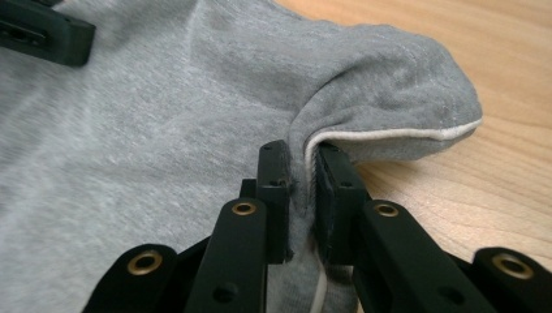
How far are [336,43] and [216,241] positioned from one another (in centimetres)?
10.3

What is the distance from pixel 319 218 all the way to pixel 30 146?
0.157 m

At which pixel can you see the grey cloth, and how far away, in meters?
(162, 131), 0.139 meters

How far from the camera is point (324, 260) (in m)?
0.085

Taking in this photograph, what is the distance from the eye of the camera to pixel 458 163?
0.135 m

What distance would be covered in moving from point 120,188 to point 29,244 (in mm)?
44

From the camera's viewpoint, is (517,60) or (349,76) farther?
(517,60)

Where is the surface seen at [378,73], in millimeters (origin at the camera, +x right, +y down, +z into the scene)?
(41, -33, 112)

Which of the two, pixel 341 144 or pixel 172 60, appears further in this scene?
pixel 172 60

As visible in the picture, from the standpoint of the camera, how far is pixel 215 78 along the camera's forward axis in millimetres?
147

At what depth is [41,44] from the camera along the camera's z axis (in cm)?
12.2

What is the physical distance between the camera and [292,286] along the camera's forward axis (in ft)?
0.295

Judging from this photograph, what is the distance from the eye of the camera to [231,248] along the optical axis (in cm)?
5.8

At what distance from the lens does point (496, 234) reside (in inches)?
4.79

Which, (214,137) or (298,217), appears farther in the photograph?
(214,137)

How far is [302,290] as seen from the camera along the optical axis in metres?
0.090

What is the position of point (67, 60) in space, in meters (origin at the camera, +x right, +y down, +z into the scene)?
(-0.102, -0.047, 0.137)

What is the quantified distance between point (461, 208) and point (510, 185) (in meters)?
0.026
